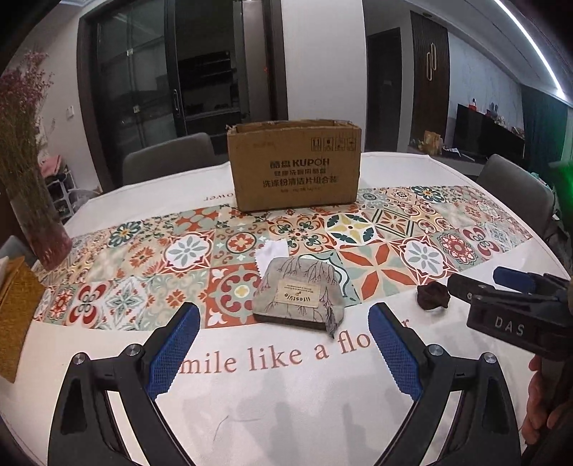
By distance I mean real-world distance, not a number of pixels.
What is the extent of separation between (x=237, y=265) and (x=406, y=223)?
0.309 meters

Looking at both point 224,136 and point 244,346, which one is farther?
point 224,136

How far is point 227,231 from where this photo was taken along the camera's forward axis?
0.373 m

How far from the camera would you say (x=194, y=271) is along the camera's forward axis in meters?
0.298

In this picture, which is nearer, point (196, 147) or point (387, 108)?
point (196, 147)

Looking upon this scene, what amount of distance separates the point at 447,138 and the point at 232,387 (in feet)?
11.533

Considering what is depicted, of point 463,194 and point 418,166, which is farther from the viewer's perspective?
point 418,166

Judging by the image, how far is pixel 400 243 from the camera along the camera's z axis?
324 mm

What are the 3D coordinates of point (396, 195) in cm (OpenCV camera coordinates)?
(25.8, -11.1, 45.3)

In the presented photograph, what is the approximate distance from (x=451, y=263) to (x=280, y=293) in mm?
274

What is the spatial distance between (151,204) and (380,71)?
3.788 metres

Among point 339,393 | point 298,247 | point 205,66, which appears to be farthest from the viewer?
point 205,66

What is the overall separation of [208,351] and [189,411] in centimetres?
7.1

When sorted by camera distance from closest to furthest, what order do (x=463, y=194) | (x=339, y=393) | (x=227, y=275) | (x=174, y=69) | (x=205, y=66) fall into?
(x=339, y=393)
(x=227, y=275)
(x=463, y=194)
(x=174, y=69)
(x=205, y=66)

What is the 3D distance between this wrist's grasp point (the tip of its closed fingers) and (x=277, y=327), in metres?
0.112

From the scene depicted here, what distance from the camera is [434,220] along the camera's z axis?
1.217ft

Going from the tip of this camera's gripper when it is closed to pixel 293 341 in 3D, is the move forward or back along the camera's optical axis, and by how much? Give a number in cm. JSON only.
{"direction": "forward", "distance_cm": 8.2}

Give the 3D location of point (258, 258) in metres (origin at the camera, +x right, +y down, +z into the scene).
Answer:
(-0.036, 0.021, 0.302)

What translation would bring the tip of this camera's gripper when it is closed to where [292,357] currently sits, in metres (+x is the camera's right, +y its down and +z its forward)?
(0.008, 0.078, 0.068)

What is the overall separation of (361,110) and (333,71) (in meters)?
0.365

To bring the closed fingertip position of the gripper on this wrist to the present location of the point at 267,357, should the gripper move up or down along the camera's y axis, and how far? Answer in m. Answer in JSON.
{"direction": "down", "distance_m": 0.079}

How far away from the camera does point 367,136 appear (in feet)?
11.069

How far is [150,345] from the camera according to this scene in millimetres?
70

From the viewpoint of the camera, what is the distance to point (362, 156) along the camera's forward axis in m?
0.686

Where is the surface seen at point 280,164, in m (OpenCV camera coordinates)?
(-0.006, -0.134, 0.357)

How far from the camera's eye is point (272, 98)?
1310 mm

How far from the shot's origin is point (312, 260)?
0.859 feet
